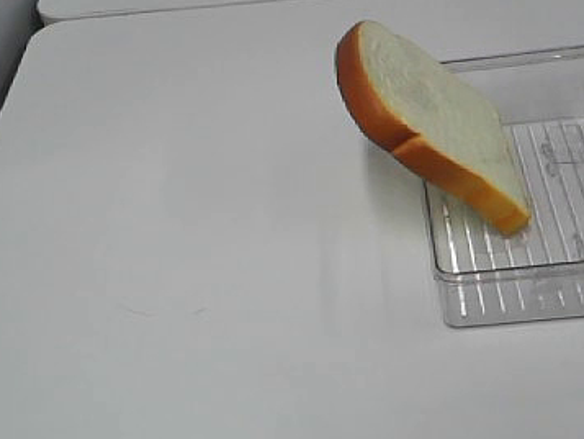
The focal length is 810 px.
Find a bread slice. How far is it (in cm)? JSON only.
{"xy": [409, 104], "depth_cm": 44.2}
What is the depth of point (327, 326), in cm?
45.6
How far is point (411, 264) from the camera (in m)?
0.482
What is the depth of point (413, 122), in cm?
43.2
